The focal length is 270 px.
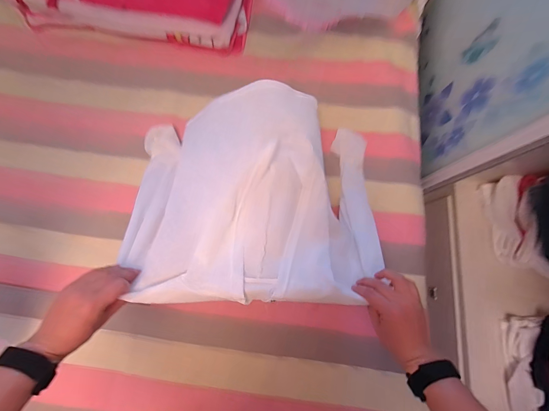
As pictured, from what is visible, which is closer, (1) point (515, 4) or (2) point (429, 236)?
(1) point (515, 4)

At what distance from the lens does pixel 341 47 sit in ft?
2.573

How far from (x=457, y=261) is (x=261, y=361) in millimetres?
636

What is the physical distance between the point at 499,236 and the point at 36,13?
1560 millimetres

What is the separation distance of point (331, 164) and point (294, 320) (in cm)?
42.5

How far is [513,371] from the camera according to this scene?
2.349 feet

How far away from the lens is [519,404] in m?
0.698

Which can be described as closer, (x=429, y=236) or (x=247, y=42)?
(x=247, y=42)

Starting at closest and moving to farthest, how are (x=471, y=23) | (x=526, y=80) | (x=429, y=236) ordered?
1. (x=526, y=80)
2. (x=471, y=23)
3. (x=429, y=236)

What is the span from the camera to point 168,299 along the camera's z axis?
436 millimetres

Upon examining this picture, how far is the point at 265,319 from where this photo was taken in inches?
27.02

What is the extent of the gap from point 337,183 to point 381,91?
1.067 feet

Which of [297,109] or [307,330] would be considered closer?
[297,109]

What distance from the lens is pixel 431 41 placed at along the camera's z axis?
914 millimetres

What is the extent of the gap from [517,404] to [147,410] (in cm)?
91.7

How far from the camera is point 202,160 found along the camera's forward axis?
2.021 ft

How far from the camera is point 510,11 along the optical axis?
601mm

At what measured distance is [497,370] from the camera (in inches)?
29.34

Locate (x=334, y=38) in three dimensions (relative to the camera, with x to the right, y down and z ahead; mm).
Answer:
(175, -492, 775)

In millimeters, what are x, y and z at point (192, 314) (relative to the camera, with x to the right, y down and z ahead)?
(-208, 275, 667)

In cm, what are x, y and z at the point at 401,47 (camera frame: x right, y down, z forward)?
(40.1, -50.4, 84.7)

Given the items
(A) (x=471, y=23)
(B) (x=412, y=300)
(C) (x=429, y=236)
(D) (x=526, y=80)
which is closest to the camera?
(B) (x=412, y=300)

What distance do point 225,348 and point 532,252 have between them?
2.759 feet
